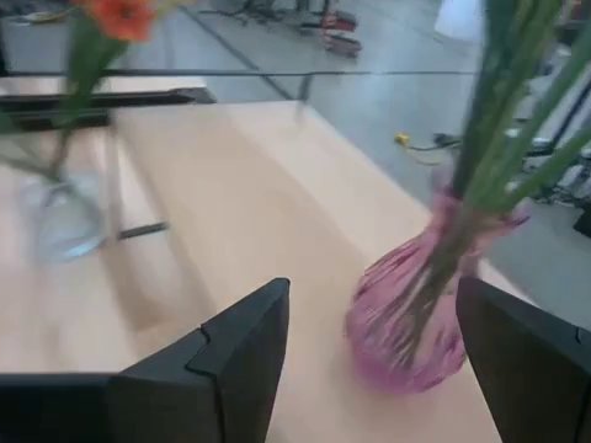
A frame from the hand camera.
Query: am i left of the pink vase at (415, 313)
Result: Yes
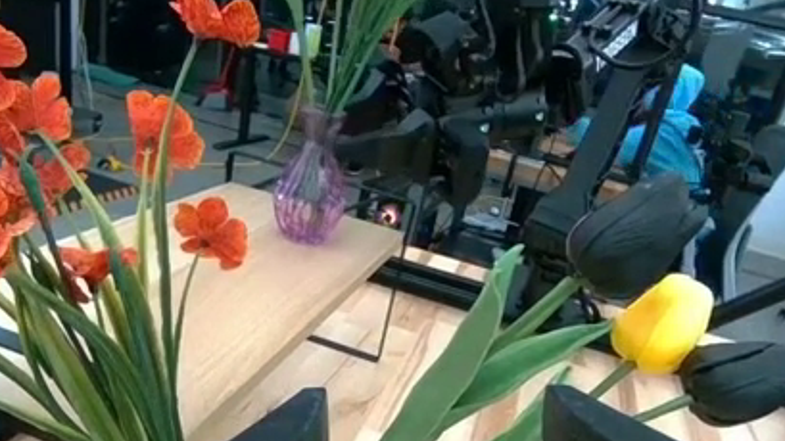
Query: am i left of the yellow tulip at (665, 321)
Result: Yes
